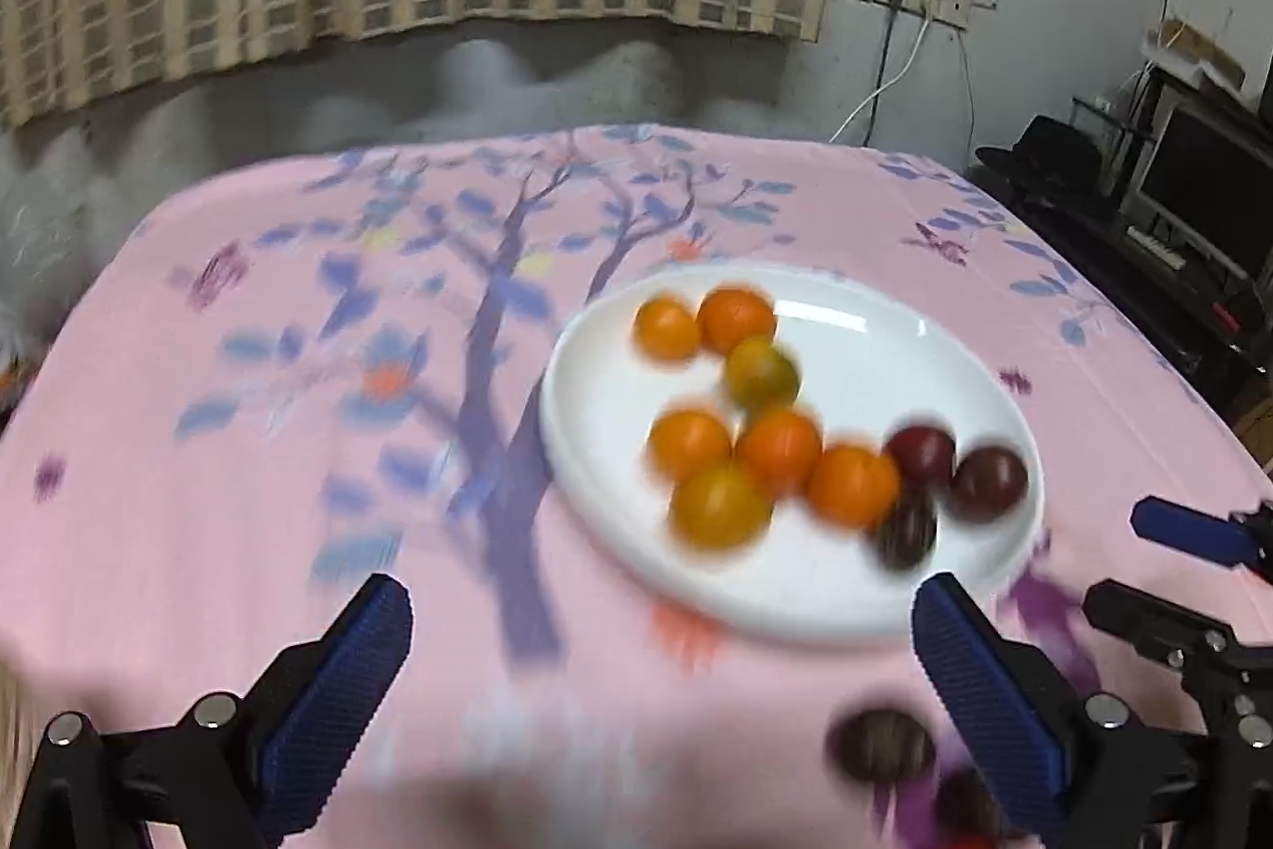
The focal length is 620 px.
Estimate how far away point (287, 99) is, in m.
0.77
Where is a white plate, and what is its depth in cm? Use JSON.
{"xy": [880, 363], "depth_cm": 36.0}
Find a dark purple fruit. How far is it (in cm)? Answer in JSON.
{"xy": [991, 480], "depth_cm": 25.1}
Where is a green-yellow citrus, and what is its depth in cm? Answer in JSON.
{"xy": [762, 373], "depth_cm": 30.1}
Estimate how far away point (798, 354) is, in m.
0.36
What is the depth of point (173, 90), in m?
0.66
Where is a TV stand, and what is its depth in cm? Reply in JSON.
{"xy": [1074, 221], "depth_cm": 98.3}
